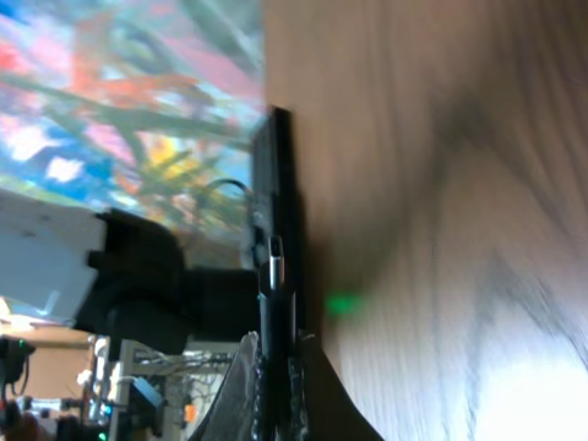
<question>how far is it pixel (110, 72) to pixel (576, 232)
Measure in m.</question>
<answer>0.891 m</answer>
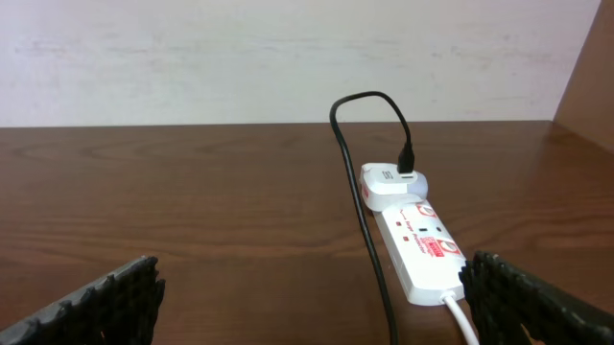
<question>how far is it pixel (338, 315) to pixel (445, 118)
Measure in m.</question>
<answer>0.508 m</answer>
